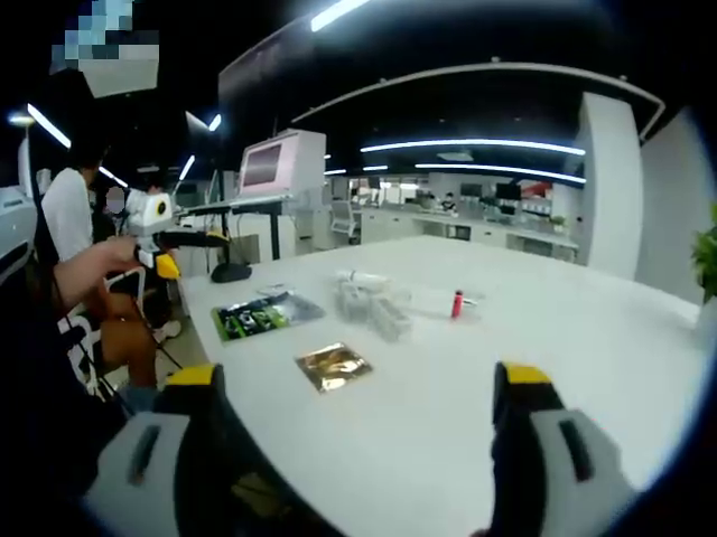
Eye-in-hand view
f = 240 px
A straight line from the surface at x=500, y=330 to the surface at x=214, y=207 would be 0.769m long.
Relative to the camera, the surface at x=323, y=66 sits at a depth of 2.176m.
The surface at x=242, y=96 sits 0.793m from the camera.
The segment joining the surface at x=315, y=203 and the surface at x=323, y=66 has a length of 2.501m.
The surface at x=500, y=330 sits 0.290m from the camera.
In camera coordinates, the surface at x=214, y=207 has a depth of 0.608m.
